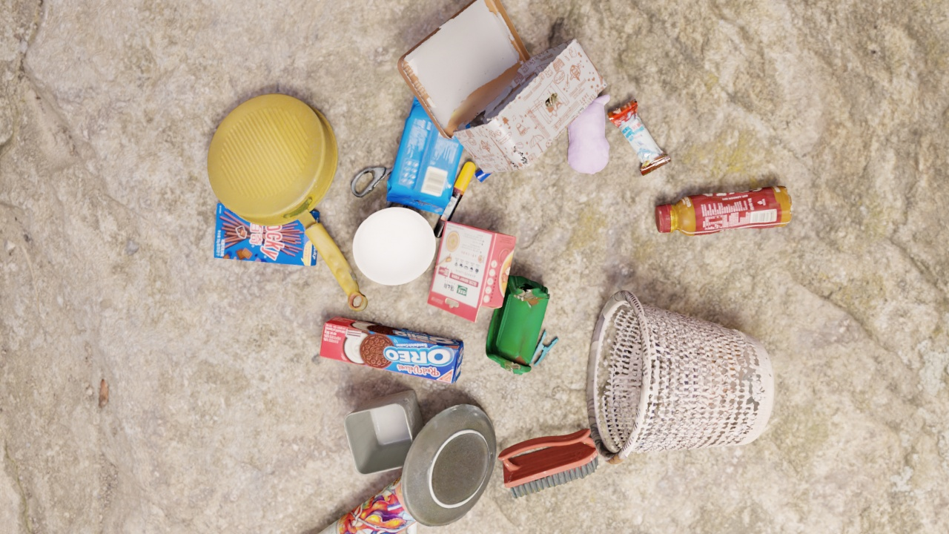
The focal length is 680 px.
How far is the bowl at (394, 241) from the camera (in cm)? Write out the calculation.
Edges: (352, 246), (436, 246)
Actual span ≈ 12.3 cm
Span in pixels = 436 − 352 = 84 px
Depth = focal length × actual span ÷ span in pixels = 680 × 12.3 ÷ 84 = 99.6 cm
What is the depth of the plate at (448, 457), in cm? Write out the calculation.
Edges: (476, 406), (421, 524)
Actual span ≈ 18.5 cm
Span in pixels = √((476 − 421)² + (524 − 406)²) = 130 px
Depth = focal length × actual span ÷ span in pixels = 680 × 18.5 ÷ 130 = 96.8 cm
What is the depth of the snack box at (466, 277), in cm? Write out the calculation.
Edges: (482, 229), (460, 317)
Actual span ≈ 12.9 cm
Span in pixels = √((482 − 460)² + (317 − 229)²) = 91 px
Depth = focal length × actual span ÷ span in pixels = 680 × 12.9 ÷ 91 = 96.4 cm
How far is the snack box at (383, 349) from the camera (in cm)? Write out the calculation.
Edges: (322, 333), (462, 362)
Actual span ≈ 21.3 cm
Span in pixels = √((462 − 322)² + (362 − 333)²) = 143 px
Depth = focal length × actual span ÷ span in pixels = 680 × 21.3 ÷ 143 = 101.3 cm
